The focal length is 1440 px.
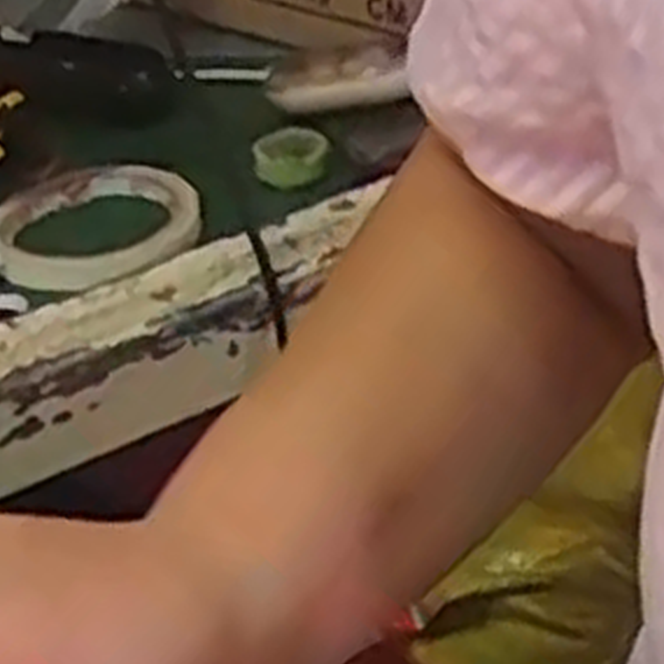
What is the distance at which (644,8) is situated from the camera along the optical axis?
24.0 cm

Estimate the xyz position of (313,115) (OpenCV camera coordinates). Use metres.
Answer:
(-0.010, -0.107, 0.708)

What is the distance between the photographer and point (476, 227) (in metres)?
0.40

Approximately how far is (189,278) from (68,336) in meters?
0.06

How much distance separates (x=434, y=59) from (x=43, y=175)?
0.36 metres

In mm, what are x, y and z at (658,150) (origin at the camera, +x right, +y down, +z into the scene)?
(54, -30, 244)

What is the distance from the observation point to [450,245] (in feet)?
1.29

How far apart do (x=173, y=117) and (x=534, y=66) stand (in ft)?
1.39

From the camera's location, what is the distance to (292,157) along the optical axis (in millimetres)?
650

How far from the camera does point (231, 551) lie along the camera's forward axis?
0.918 ft

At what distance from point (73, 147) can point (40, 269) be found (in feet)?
0.38

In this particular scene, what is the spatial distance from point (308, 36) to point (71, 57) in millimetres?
134

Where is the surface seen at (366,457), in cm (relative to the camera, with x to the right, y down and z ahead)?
(0.8, 2.9, 33.3)

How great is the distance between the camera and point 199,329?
0.55m

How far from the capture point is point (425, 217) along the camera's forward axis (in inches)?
15.96

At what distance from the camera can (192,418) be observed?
1.868 feet

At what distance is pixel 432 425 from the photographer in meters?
0.35

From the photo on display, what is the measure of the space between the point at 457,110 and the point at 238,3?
1.637 ft
